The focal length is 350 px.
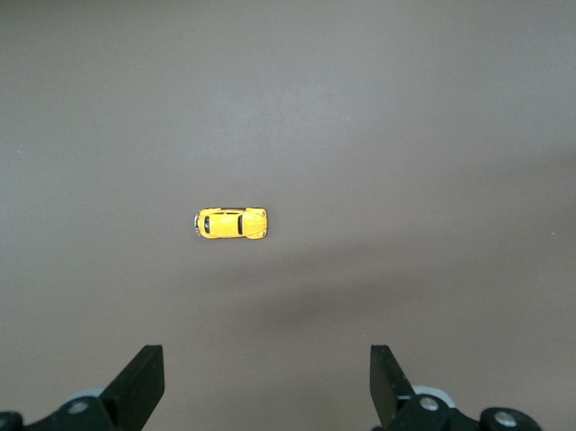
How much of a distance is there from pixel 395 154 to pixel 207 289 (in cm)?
36.4

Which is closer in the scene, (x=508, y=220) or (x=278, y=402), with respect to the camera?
(x=508, y=220)

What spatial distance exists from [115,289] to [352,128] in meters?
0.45

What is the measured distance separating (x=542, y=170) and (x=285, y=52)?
0.44 metres

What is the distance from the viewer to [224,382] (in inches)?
23.02

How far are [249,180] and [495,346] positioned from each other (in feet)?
1.60

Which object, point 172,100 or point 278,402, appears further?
point 278,402

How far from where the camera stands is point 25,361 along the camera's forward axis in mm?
581

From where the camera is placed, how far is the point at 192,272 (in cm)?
56.2

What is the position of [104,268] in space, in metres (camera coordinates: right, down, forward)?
(-0.294, 0.085, 0.561)

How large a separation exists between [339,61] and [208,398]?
0.58 meters

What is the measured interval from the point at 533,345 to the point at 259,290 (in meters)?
0.47

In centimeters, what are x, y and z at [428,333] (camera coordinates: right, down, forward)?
(23.2, 19.5, 57.3)

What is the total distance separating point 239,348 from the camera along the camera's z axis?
0.58 meters

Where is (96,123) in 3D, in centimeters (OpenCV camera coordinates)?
(-29.0, -13.9, 53.3)

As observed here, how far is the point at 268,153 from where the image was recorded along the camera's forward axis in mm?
538

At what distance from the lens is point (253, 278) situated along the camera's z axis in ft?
1.85

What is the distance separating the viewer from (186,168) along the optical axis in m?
0.54

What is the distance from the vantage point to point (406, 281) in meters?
0.56

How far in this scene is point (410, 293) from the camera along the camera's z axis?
22.24 inches
